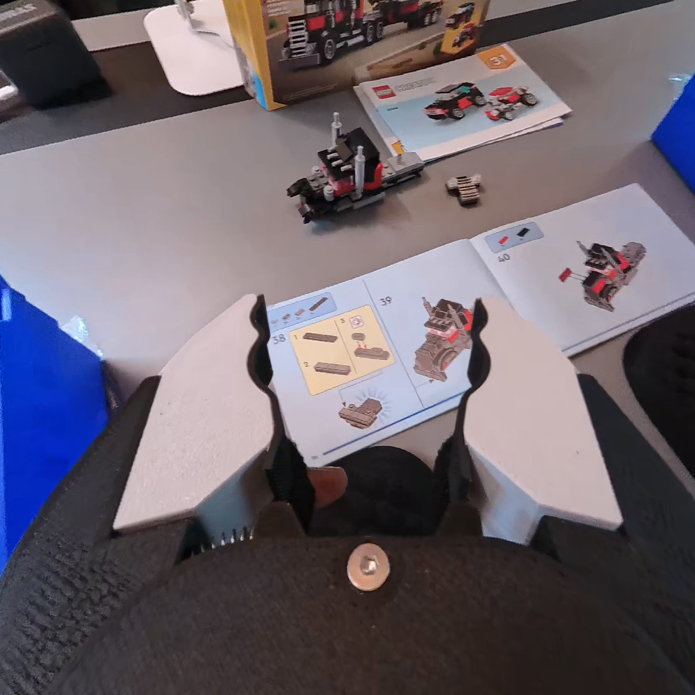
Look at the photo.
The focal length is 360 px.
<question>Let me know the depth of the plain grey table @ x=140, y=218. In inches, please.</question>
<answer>12 inches.</answer>
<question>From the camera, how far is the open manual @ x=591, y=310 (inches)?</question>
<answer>11 inches.</answer>
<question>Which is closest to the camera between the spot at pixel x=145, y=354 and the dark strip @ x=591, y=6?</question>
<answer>The spot at pixel x=145, y=354.</answer>
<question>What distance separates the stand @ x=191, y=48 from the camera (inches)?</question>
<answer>15 inches.</answer>
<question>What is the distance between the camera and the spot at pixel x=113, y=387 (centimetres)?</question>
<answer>27 centimetres.</answer>
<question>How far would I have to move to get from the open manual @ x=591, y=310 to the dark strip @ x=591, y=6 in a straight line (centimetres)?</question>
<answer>48 centimetres.</answer>
